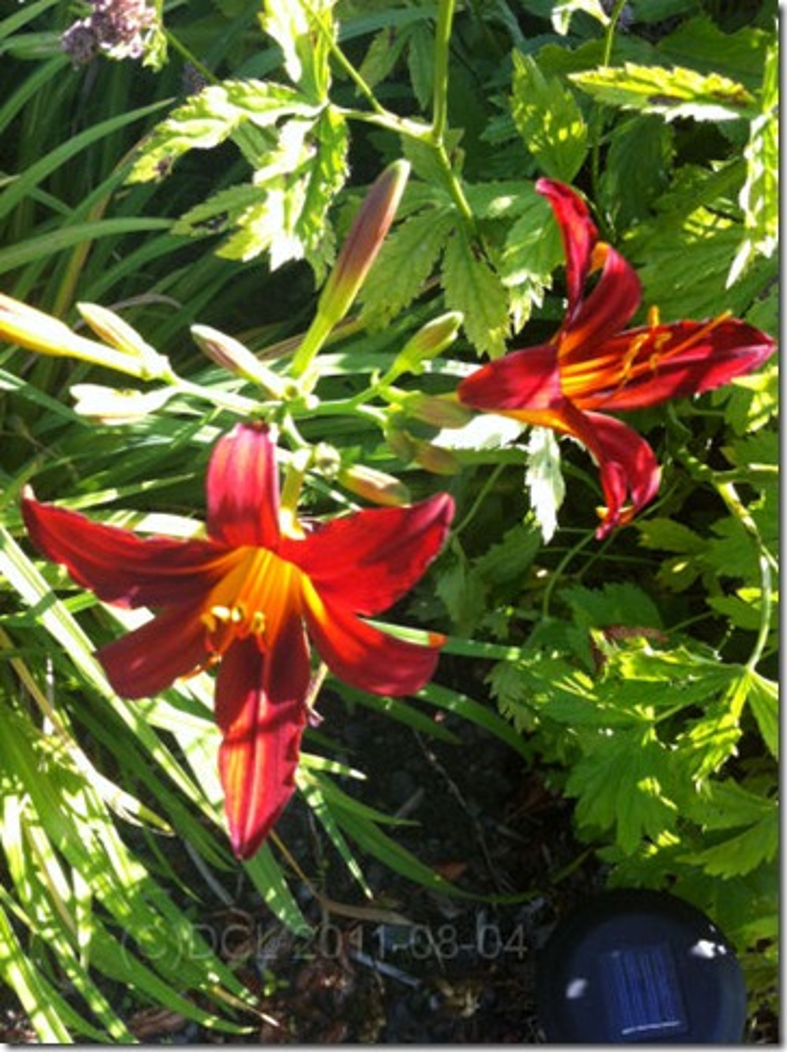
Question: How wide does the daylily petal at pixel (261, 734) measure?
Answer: About 2.1 cm

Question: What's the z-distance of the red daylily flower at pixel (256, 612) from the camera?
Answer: About 58.1 cm

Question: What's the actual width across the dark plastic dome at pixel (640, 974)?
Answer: About 6.8 cm

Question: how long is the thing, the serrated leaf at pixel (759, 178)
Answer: About 6.5 cm

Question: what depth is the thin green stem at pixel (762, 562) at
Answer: About 65.8 cm

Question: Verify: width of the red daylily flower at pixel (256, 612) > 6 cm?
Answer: Yep

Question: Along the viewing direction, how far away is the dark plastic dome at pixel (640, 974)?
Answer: About 75.4 cm

